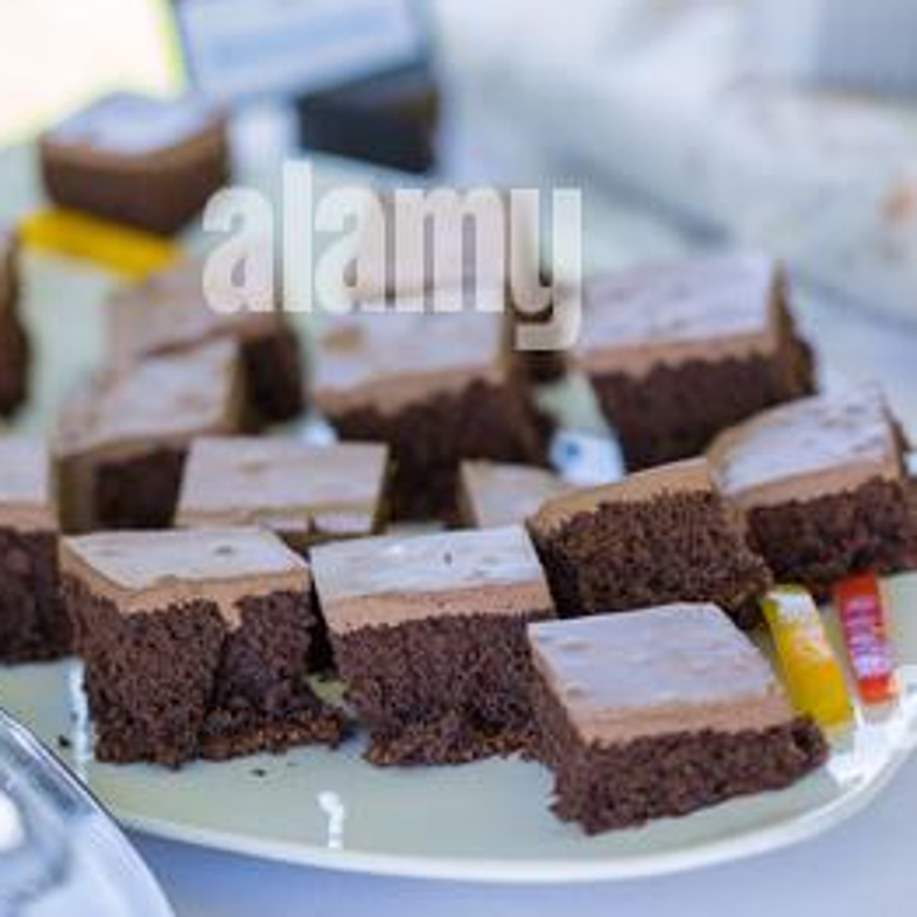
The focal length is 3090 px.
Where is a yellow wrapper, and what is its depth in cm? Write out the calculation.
Location: (96, 243)
Endpoints: (22, 225), (173, 260)
Span in pixels = sqrt((173 - 22)**2 + (260 - 225)**2) = 155 px
Real span ~ 4.1 cm
Depth = focal length * real span / span in pixels = 3090 * 4.1 / 155 = 81.7 cm
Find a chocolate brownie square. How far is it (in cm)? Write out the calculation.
Location: (663, 715)
Endpoints: (537, 701), (824, 740)
Span in pixels = sqrt((824 - 537)**2 + (740 - 701)**2) = 290 px
Real span ~ 5.3 cm
Depth = focal length * real span / span in pixels = 3090 * 5.3 / 290 = 56.5 cm
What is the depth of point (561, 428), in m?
0.728
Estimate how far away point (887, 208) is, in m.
0.769
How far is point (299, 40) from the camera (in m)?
0.877
